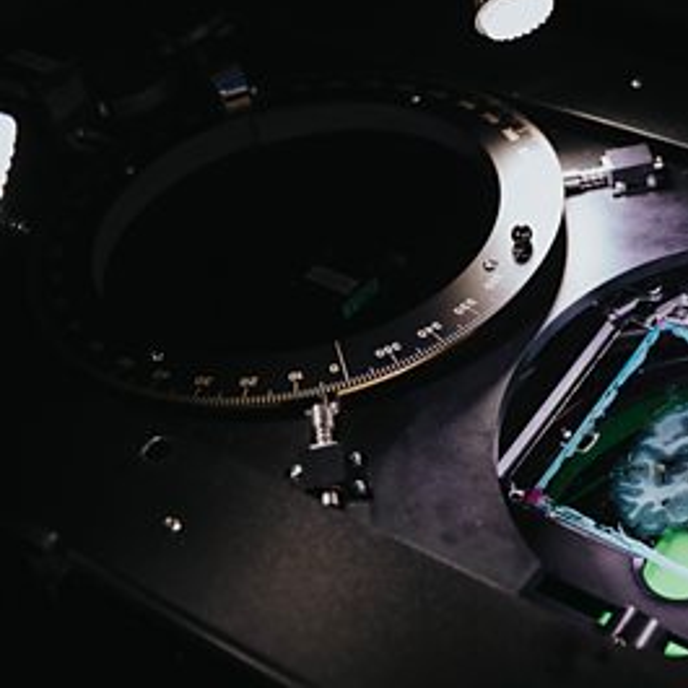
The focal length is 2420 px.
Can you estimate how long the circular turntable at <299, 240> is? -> 0.30 m
